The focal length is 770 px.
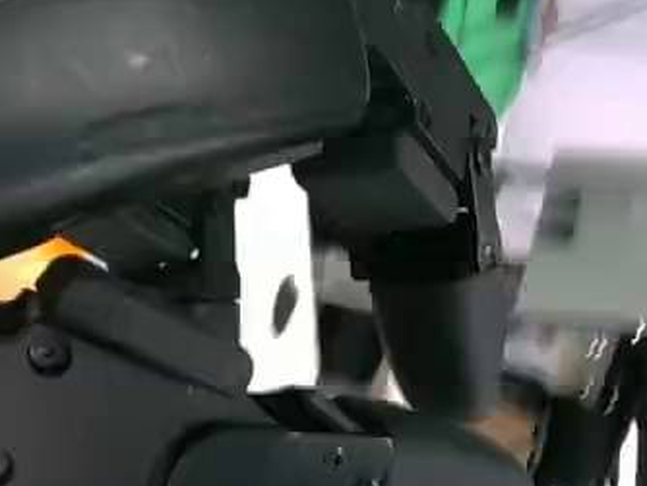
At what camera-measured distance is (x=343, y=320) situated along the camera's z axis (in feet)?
5.879

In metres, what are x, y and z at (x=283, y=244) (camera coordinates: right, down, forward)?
(-0.035, 0.003, 0.708)

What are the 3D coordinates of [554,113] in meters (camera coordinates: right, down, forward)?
(0.666, -0.373, 2.202)

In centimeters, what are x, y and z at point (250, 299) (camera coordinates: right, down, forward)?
(-6.0, 4.8, 64.8)

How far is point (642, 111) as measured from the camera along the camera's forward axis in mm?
2108

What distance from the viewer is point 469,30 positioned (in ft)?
2.933

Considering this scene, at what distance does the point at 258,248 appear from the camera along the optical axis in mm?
646

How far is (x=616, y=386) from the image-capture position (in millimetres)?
5374

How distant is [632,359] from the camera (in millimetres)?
5302

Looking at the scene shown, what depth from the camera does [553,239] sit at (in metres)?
1.466

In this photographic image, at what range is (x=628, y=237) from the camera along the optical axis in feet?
4.690

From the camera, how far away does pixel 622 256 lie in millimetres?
1393
